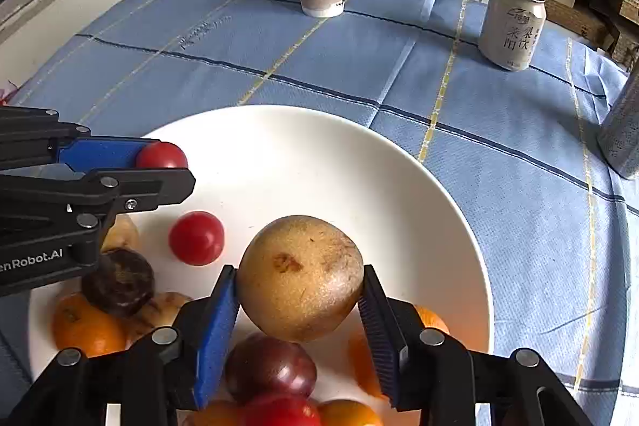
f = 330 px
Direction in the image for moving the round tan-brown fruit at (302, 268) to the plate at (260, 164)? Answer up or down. up
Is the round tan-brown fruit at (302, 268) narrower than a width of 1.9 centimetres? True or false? false
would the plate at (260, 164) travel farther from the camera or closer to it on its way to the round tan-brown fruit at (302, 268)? closer
